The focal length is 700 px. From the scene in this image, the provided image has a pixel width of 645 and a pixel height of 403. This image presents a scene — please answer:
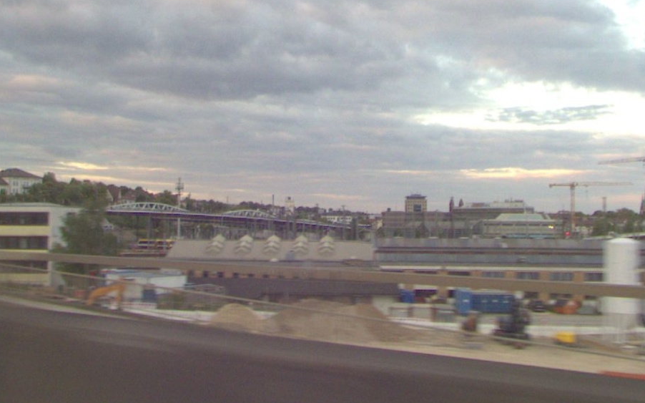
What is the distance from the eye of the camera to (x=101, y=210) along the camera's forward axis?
78660mm

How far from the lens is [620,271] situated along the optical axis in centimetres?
6140

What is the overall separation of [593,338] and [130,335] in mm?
52252

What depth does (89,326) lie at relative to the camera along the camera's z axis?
815 inches

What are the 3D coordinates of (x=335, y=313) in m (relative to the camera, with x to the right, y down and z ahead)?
(1.02, 9.62, 63.35)

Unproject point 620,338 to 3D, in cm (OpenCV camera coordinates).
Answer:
(2652, 1174, 6460)

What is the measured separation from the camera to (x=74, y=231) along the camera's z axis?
77615mm

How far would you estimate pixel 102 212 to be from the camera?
7867 cm

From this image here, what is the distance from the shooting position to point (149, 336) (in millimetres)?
19652

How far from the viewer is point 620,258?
202 feet

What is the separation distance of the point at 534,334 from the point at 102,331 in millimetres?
60197

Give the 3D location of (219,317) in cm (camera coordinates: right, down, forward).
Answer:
(-331, 353, 2218)

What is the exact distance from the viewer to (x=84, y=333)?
20496 millimetres

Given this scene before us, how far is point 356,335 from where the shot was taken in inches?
2423
